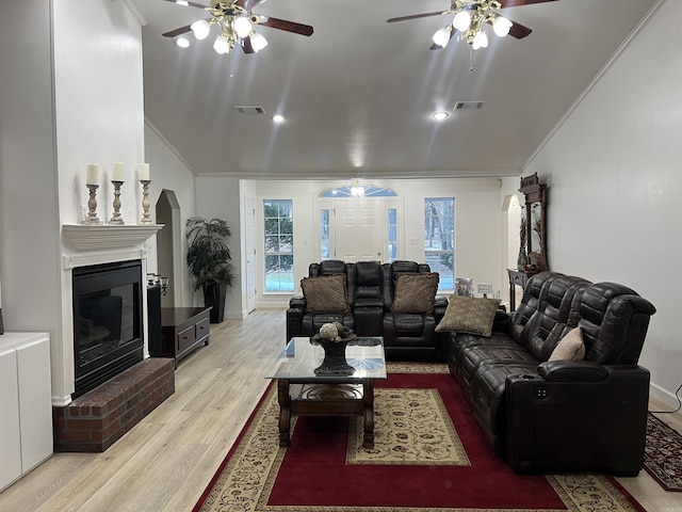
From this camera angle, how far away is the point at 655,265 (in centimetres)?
381

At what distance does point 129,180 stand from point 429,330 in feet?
10.7

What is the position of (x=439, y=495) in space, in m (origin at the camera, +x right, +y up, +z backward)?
(0.51, -1.24, -2.44)

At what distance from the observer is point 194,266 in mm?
7113

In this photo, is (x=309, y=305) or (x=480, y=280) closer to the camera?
(x=309, y=305)

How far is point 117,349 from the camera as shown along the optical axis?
366 cm

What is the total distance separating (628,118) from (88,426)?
4944 mm

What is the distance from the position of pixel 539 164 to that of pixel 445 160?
4.25 ft

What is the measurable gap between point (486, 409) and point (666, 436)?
1.29m

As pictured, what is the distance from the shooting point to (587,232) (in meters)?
5.07

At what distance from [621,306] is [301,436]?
215 cm

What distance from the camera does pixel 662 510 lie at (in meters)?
2.30

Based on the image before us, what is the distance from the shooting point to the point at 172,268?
7.66m

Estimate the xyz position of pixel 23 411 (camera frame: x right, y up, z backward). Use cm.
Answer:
(-182, -89, -270)

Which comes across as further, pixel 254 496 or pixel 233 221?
pixel 233 221

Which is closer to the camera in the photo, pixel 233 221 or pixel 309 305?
pixel 309 305

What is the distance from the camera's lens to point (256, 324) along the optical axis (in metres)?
7.28

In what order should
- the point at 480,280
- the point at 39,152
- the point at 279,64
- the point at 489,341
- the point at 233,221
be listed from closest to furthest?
the point at 39,152 < the point at 489,341 < the point at 279,64 < the point at 233,221 < the point at 480,280

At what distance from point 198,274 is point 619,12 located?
599 cm

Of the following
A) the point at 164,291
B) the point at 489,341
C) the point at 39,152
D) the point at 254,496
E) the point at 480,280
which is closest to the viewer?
the point at 254,496

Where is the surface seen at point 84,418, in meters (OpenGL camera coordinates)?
(-1.63, -1.04, -3.00)

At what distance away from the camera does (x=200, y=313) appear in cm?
561

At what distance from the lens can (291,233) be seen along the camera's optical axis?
915 centimetres
